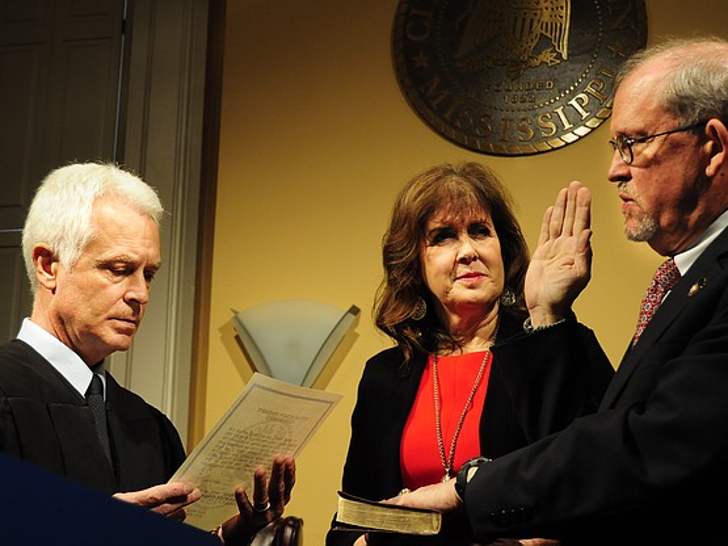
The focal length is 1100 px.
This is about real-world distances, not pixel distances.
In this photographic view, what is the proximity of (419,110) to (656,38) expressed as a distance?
93 centimetres

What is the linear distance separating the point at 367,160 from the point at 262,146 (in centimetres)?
44

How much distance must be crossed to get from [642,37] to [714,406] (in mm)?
2816

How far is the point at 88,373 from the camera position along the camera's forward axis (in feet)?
7.77

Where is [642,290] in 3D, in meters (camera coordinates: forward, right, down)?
(3.92, 1.00, 0.06)

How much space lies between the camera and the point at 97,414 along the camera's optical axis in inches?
93.3

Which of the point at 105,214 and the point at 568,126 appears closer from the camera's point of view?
the point at 105,214

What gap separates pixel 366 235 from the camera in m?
4.23

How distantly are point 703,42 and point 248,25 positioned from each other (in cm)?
279

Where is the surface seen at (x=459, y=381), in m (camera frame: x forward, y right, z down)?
(2.60, 0.23, 0.26)

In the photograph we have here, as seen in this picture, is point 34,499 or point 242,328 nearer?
point 34,499

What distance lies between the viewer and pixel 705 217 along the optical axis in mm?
1907

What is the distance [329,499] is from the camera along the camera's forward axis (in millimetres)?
4035

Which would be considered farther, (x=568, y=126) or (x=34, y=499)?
(x=568, y=126)

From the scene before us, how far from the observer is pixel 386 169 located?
4261mm

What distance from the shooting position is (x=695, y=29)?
158 inches

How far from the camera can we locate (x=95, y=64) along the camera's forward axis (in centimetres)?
474

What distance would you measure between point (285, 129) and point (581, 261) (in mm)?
2396

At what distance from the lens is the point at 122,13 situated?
15.5 ft

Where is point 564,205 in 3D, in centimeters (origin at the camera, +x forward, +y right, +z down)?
(231, 42, -14)

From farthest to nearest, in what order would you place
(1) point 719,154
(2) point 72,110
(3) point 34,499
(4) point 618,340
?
(2) point 72,110, (4) point 618,340, (1) point 719,154, (3) point 34,499

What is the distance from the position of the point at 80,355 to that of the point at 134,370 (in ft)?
6.29

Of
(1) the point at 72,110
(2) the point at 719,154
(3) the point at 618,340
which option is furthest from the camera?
(1) the point at 72,110
